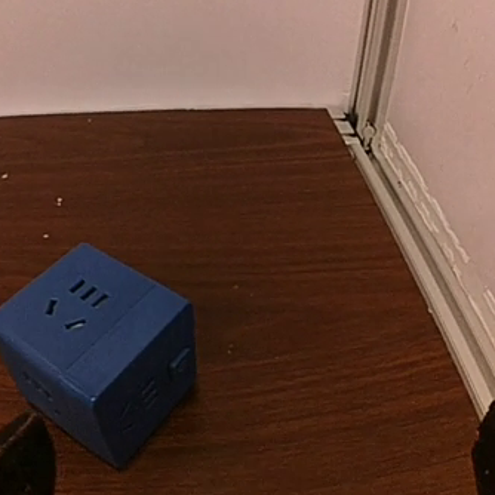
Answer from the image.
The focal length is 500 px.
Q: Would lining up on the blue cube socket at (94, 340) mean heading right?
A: no
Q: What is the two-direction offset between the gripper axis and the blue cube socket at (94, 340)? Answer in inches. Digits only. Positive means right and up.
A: [-2.3, -1.2]
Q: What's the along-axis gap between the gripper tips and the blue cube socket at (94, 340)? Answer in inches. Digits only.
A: 2.6
